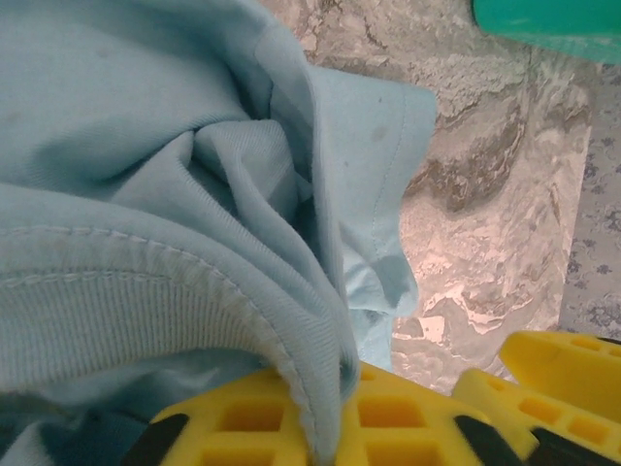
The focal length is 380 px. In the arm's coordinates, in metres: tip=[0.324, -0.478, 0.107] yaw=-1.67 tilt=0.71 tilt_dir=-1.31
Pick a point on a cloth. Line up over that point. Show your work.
Cloth: at (137, 125)
Going straight down, the gripper lands at: (193, 283)
Error right in the picture: about -0.023 m
Error up in the picture: about 0.062 m
Picture right, in the arm's axes = (cos(yaw), sin(yaw)) = (cos(-1.67), sin(-1.67)) = (-0.099, -0.995)
Picture up, in the arm's axes = (-sin(yaw), cos(yaw)) = (0.995, -0.099)
Move = error right * picture right + error up * picture up = -0.023 * (-0.099, -0.995) + 0.062 * (0.995, -0.099) = (0.064, 0.017) m
Goal = tip + move = (0.324, -0.478) + (0.064, 0.017) = (0.388, -0.461) m
Length of the move = sqrt(0.064^2 + 0.017^2) = 0.066 m
Already lined up (within 0.02 m)? 0.066 >= 0.02, so no
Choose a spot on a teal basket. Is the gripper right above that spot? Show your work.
Teal basket: at (583, 28)
Going straight down, the gripper lands at: (193, 283)
Error right in the picture: about 0.161 m
Error up in the picture: about 0.108 m
Picture right, in the arm's axes = (cos(yaw), sin(yaw)) = (cos(-1.67), sin(-1.67)) = (-0.099, -0.995)
Picture up, in the arm's axes = (-sin(yaw), cos(yaw)) = (0.995, -0.099)
Move = error right * picture right + error up * picture up = 0.161 * (-0.099, -0.995) + 0.108 * (0.995, -0.099) = (0.092, -0.171) m
Goal = tip + move = (0.324, -0.478) + (0.092, -0.171) = (0.416, -0.649) m
Length of the move = sqrt(0.092^2 + (-0.171)^2) = 0.194 m
Lined up (within 0.02 m)? 0.194 >= 0.02, so no
